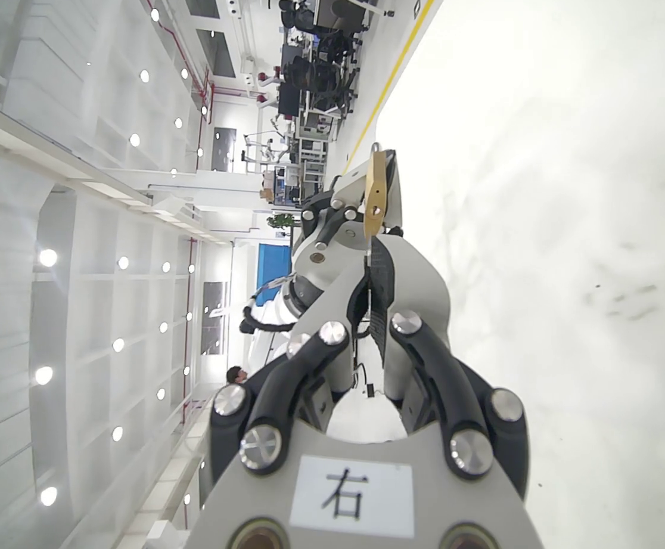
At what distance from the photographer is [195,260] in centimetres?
577.1

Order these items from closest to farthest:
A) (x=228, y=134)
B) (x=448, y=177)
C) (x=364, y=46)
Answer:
(x=448, y=177), (x=364, y=46), (x=228, y=134)

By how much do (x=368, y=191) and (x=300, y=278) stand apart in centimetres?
11.3

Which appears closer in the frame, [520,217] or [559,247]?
[559,247]

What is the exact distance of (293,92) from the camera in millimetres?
4044

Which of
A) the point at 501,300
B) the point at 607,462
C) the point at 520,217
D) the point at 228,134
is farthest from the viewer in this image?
the point at 228,134

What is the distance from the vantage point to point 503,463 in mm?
58

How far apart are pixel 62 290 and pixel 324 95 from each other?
13.086 feet

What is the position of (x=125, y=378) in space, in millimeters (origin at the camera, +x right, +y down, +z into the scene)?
(-2950, 1491, 4213)

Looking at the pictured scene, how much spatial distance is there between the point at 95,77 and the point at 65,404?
3.61m

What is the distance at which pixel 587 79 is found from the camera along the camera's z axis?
15.2 cm

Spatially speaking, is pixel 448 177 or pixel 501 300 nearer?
pixel 501 300

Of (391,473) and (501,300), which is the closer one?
(391,473)

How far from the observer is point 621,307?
145 mm

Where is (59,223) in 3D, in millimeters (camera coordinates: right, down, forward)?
(-2925, -542, 3035)

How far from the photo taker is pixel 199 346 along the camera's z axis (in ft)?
18.92

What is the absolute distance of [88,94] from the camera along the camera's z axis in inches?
116.39

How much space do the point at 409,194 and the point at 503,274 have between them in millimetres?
234

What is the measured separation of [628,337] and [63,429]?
4.60 metres

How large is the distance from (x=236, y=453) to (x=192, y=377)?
21.471 ft

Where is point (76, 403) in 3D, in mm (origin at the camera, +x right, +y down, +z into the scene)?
(-2933, 1486, 3324)

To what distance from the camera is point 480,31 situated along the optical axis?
250 mm

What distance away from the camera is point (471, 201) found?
281 mm
